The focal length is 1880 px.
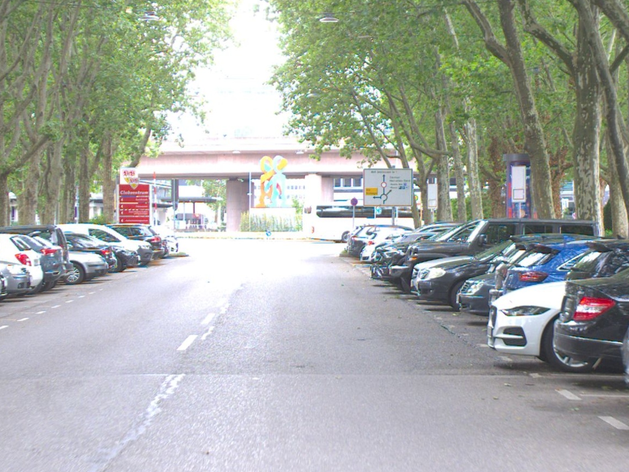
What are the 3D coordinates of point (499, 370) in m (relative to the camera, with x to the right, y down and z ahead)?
(1.99, 1.44, 20.10)

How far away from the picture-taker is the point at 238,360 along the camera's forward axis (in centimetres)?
2180

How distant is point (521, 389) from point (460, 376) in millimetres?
1746

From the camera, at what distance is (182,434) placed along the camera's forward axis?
1380 centimetres

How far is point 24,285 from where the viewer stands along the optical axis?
38.7 meters

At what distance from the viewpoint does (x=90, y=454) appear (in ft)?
41.4

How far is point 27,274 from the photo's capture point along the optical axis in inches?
1589

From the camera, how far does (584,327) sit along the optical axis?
59.0 feet

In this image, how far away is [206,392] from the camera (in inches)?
687

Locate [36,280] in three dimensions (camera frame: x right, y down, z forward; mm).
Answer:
(-6020, 951, 40670)

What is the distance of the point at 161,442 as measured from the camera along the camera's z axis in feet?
43.6

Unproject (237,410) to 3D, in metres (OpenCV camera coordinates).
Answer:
(-0.65, 1.45, 15.70)

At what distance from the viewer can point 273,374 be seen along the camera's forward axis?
19668mm
